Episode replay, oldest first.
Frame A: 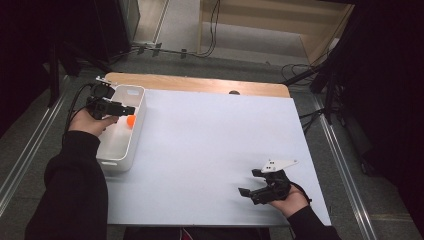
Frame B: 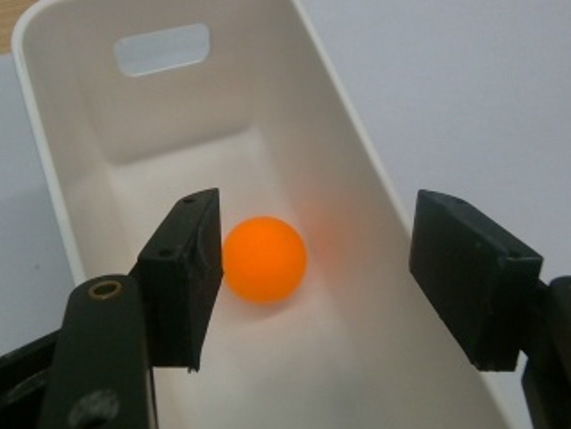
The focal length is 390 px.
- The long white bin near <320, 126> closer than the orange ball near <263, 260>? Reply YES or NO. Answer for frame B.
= YES
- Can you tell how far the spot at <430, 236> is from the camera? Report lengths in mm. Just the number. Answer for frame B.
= 92
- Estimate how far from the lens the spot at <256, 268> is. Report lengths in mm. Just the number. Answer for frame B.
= 179
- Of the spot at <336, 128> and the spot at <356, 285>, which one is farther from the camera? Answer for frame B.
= spot at <356, 285>
